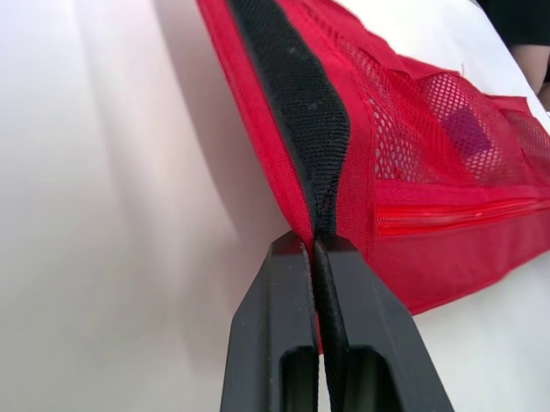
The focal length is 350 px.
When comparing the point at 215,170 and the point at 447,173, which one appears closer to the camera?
the point at 215,170

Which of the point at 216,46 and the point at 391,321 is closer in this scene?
the point at 391,321

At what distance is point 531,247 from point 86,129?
0.847ft

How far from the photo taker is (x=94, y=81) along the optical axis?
111 millimetres

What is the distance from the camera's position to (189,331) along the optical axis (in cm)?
9.6

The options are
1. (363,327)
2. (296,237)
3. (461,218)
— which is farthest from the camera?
(461,218)

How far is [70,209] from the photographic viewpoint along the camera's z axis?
0.09 m

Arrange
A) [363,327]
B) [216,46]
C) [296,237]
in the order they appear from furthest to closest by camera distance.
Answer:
[216,46] > [296,237] > [363,327]

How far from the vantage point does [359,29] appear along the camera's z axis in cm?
19.5

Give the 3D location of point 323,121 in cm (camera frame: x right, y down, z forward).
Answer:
(1.5, -2.6, 10.6)

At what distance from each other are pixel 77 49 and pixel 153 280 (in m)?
0.08

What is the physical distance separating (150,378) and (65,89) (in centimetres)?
8.8

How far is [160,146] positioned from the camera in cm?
11.4

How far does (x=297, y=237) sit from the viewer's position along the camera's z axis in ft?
0.28

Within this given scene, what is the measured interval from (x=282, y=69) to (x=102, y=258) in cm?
7.9

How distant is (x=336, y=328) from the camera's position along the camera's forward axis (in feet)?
0.20

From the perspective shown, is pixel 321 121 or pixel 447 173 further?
pixel 447 173

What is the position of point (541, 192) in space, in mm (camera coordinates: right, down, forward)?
(176, -9, 224)

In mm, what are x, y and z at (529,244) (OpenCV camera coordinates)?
(163, 25, 218)

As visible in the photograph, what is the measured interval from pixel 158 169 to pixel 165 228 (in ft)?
0.07

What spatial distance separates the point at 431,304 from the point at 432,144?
8.9 cm

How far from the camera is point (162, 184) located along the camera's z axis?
109 millimetres

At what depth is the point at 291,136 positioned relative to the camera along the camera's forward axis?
101 millimetres
